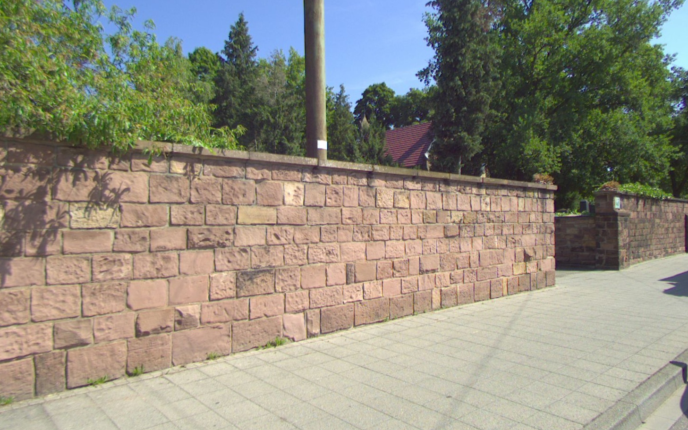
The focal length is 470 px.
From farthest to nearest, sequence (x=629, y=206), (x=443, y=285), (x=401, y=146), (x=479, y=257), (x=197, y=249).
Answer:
(x=401, y=146)
(x=629, y=206)
(x=479, y=257)
(x=443, y=285)
(x=197, y=249)

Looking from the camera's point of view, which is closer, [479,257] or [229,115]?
[479,257]

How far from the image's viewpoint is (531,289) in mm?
8795

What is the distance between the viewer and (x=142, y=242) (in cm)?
397

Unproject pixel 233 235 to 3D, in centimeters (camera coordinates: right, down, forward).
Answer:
(-109, 19, 456)

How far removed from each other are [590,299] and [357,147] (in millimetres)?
21488

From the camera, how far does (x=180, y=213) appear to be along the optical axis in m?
4.21

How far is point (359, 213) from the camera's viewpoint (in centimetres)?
576

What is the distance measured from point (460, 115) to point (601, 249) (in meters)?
7.09

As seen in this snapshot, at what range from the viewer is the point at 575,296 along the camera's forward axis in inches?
322

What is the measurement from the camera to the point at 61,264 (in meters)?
3.51

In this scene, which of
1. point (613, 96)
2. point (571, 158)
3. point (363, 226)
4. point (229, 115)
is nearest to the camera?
point (363, 226)

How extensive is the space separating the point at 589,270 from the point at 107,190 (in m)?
12.2

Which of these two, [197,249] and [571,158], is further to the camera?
[571,158]

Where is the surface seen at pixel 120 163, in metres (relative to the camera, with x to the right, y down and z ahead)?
(-1.89, -0.42, 3.85)

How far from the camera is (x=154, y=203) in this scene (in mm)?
4049

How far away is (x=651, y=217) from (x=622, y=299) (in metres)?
8.82

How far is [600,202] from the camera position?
1323cm

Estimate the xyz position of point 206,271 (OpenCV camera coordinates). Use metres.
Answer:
(-1.30, 0.51, 4.37)

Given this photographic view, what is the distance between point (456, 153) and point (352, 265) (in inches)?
533

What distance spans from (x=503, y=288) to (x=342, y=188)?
3996mm

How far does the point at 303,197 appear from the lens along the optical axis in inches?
204

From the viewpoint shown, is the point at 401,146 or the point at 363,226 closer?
the point at 363,226
